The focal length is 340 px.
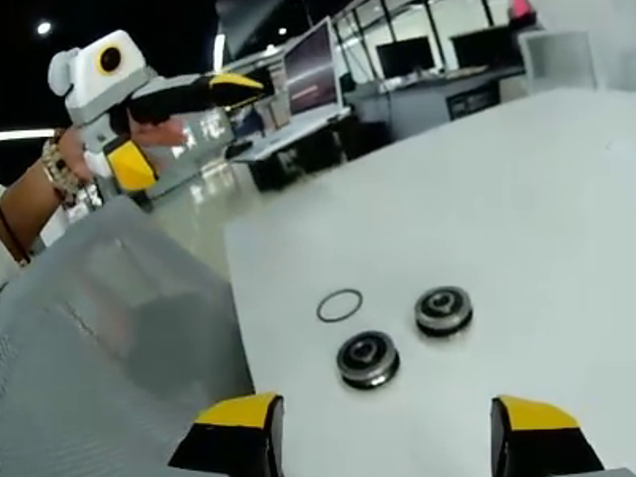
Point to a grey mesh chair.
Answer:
(51, 385)

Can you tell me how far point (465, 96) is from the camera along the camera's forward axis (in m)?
2.026

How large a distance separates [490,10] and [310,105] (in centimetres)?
337.6

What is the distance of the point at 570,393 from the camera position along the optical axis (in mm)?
137

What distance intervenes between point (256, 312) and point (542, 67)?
191.2 cm

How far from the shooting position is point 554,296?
204mm

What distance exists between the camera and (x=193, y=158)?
5561 mm

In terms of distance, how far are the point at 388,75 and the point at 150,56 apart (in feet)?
13.046

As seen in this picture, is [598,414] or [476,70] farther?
[476,70]

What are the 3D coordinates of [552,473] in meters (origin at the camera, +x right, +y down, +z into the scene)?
(0.048, 0.053, 0.047)

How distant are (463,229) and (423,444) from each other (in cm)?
24.2

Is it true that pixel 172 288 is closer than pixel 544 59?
Yes

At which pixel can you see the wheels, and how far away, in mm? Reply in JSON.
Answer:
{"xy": [369, 358], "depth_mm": 209}

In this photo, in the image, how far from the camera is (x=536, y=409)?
0.075 m

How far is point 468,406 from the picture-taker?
0.167 meters

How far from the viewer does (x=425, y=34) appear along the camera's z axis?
3726 mm

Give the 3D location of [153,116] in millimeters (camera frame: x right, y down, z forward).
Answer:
(-157, -108, 271)

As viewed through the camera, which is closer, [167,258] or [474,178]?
[167,258]

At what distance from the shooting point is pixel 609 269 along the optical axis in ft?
0.635

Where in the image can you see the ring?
[339, 302]
